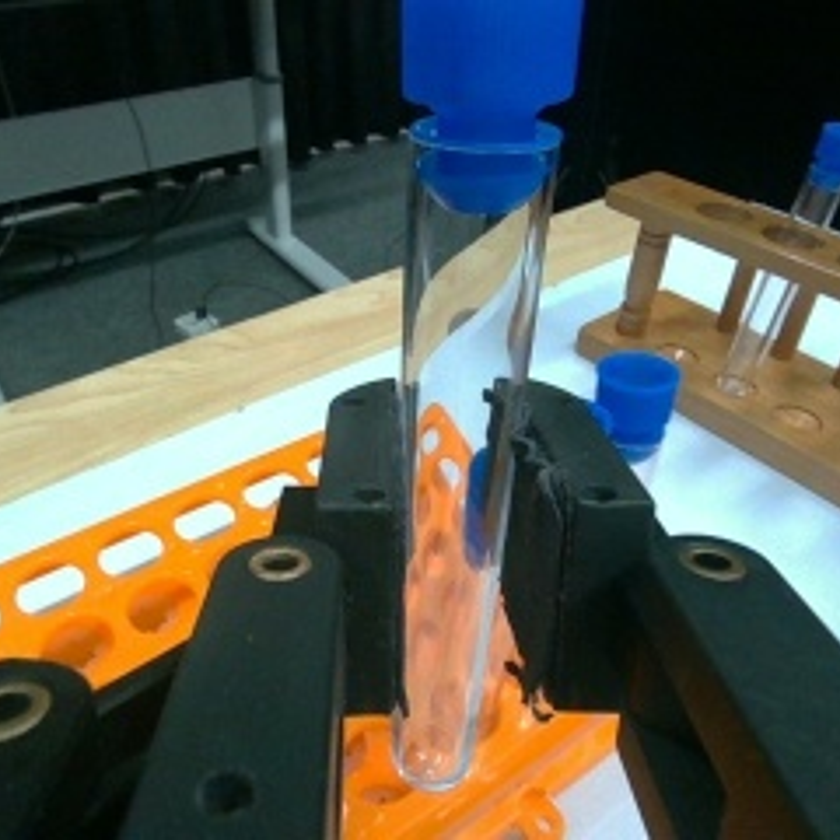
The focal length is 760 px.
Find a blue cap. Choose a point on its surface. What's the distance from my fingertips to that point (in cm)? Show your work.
Where the fingertips would meet: at (442, 471), depth ≈ 11.4 cm
Blue cap: at (638, 376), depth ≈ 15.3 cm
Forward = object depth − fingertip depth = 15.3 − 11.4 = 3.9 cm
Right of the fingertips ≈ 4.3 cm
Down from the fingertips ≈ -1.7 cm
Distance = √(forward² + right² + down²) = √(3.9² + 4.3² + (-1.7)²) = 6.0 cm
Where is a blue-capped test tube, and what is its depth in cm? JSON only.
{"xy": [488, 47], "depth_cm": 5.5}
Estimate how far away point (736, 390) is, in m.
0.328
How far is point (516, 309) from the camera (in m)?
0.068
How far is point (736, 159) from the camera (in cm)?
103.5
